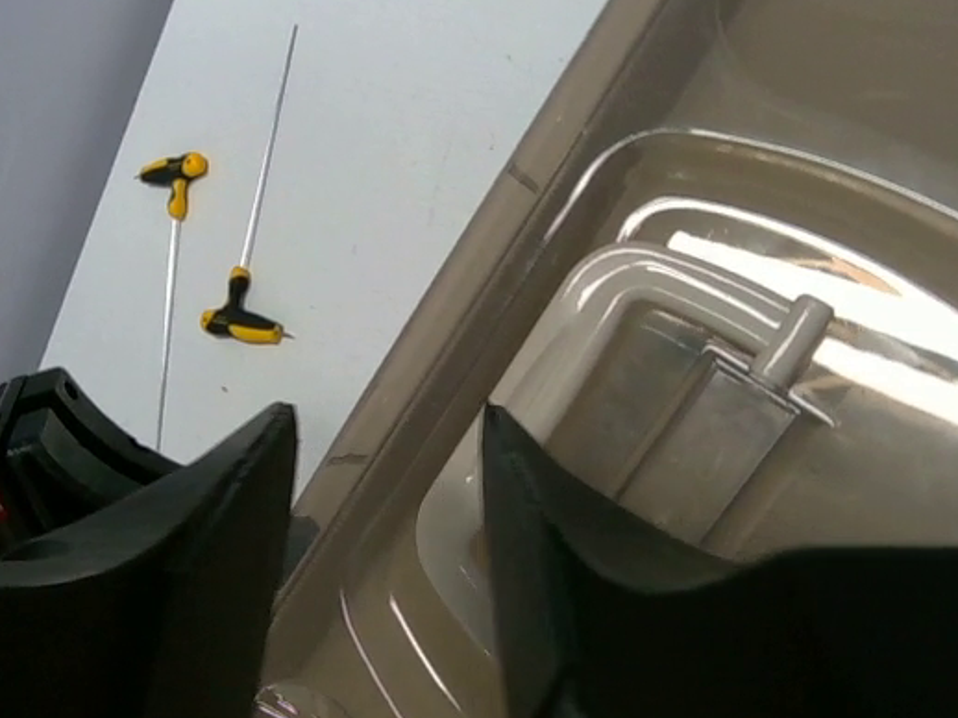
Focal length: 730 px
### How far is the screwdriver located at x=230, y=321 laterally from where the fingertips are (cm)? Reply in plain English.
Measured left/right from the fingertips, the screwdriver located at x=230, y=321 sits 13.9 cm to the left.

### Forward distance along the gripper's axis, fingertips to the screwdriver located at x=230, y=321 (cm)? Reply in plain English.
In the pointing direction, the distance still to close between the jaws and the screwdriver located at x=230, y=321 is 27.8 cm.

